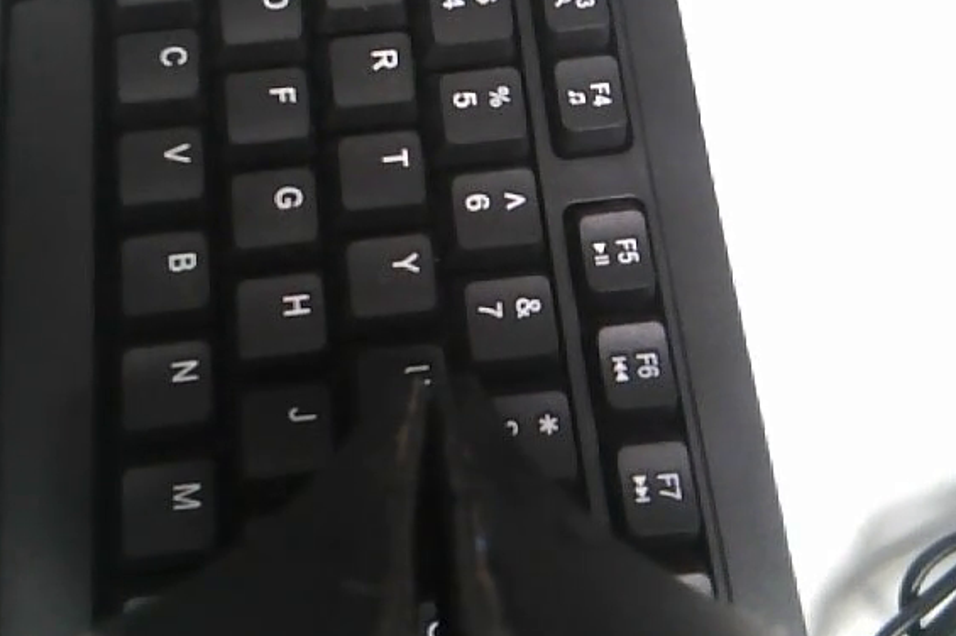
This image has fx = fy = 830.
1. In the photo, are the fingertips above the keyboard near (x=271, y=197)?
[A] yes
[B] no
[B] no
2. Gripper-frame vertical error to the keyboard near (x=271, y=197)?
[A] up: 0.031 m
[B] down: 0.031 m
[A] up: 0.031 m
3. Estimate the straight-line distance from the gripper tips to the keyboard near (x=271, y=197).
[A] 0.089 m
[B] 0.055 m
[B] 0.055 m
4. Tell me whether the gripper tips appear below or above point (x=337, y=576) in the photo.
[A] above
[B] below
[A] above
